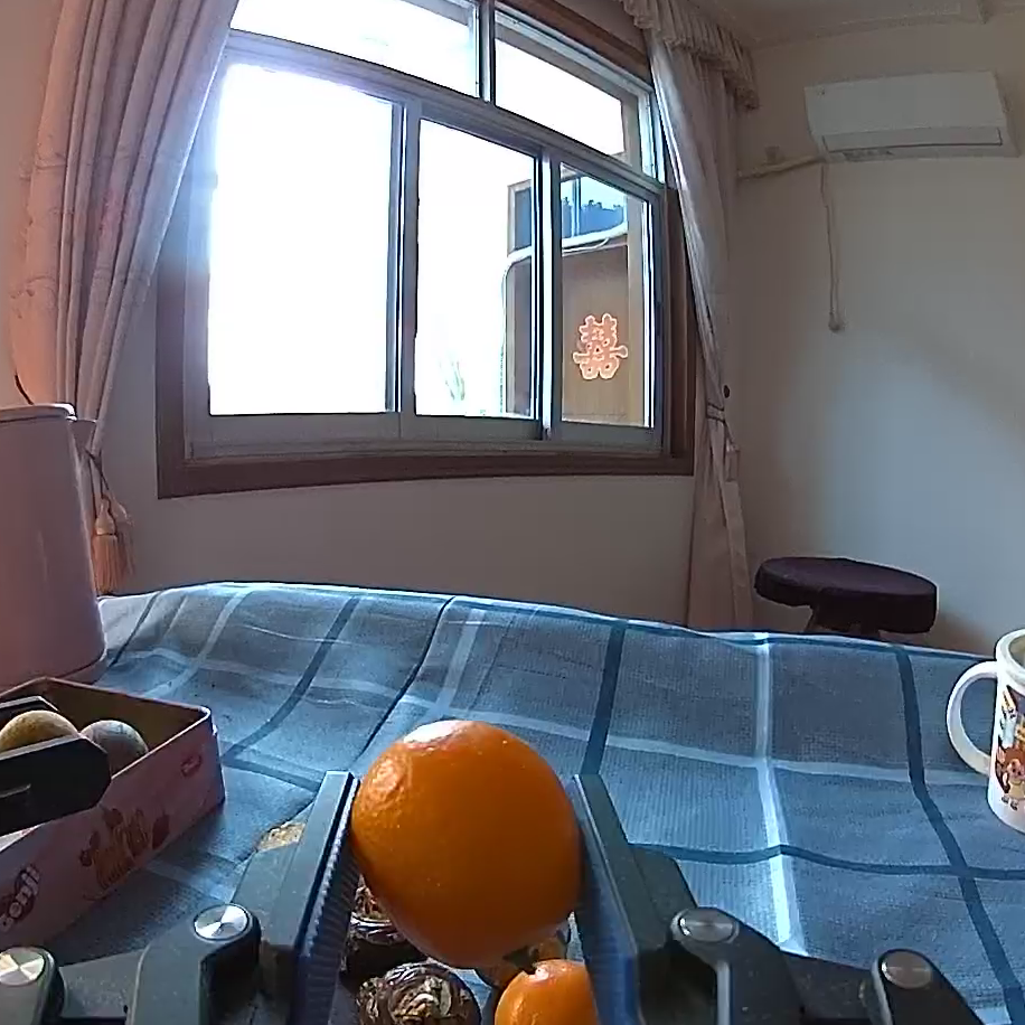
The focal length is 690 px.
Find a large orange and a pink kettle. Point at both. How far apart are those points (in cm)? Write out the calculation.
Large orange: at (463, 830), depth ≈ 9.3 cm
Pink kettle: at (16, 573), depth ≈ 45.7 cm
Offset across the image ≈ 35.1 cm
Depth offset = 45.7 − 9.3 = 36.4 cm
Total distance = √(offset across the image² + depth offset²) = √(35.1² + 36.4²) = 50.6 cm
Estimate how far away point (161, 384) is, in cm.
117.2
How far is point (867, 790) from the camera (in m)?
0.34
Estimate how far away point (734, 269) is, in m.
2.33
